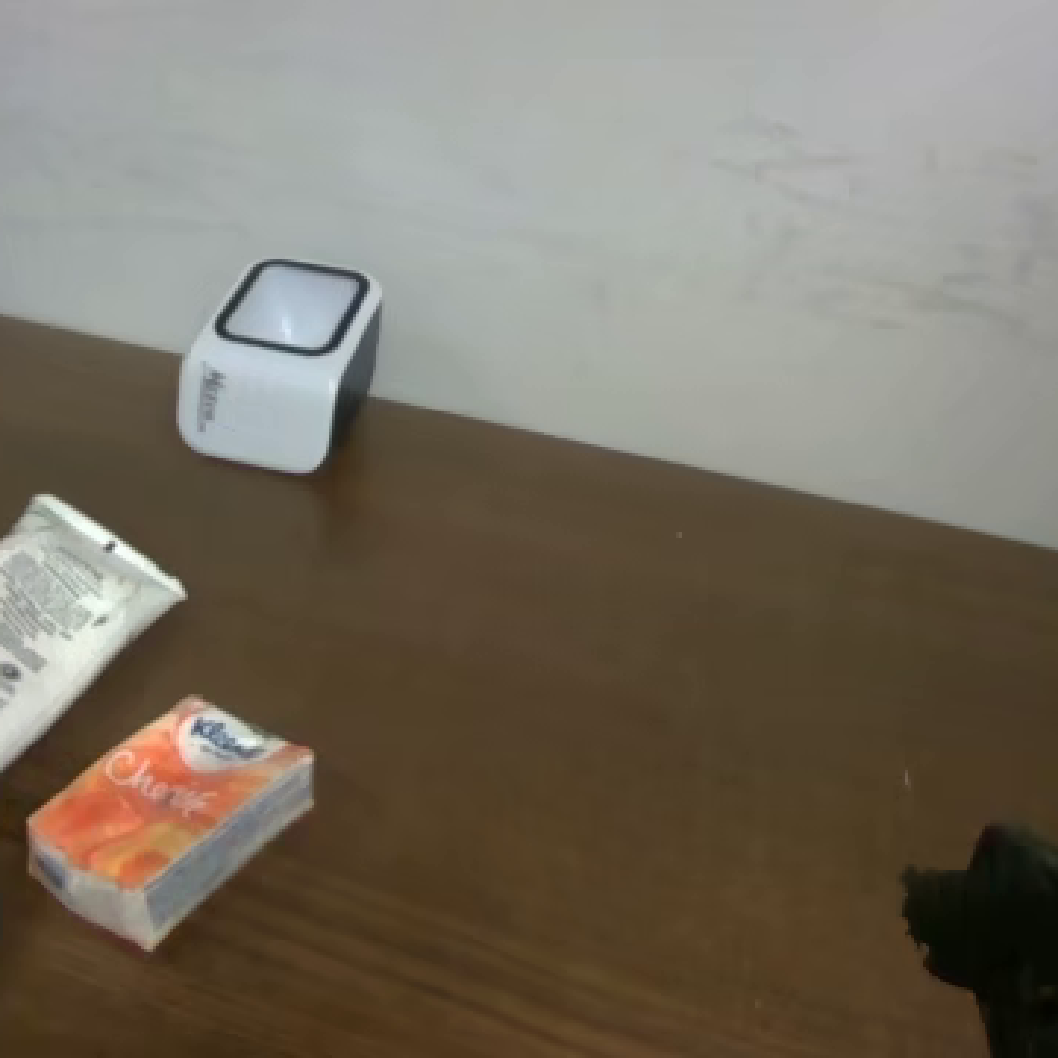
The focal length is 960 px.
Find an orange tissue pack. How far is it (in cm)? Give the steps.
Position in the image: (174, 806)
Endpoints: (68, 904), (260, 731)
Apparent size = √((260 - 68)² + (904 - 731)²) = 258 px
Real size ≈ 7.6 cm
Depth = focal length · real size / apparent size = 960 · 7.6 / 258 = 28.3 cm
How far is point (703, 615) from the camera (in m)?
0.467
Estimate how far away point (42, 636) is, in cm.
34.4
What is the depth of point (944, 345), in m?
0.545
